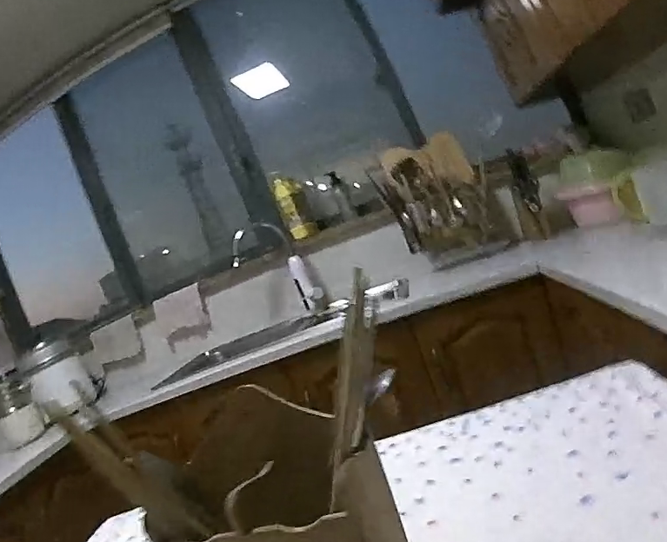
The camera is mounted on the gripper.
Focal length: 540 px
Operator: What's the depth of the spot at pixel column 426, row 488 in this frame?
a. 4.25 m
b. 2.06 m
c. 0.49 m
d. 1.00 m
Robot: c
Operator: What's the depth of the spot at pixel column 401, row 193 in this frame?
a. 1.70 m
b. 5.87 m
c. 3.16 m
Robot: a
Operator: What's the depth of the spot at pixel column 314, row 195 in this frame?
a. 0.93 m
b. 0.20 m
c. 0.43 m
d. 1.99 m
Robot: d
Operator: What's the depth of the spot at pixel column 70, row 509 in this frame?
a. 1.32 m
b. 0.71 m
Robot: a
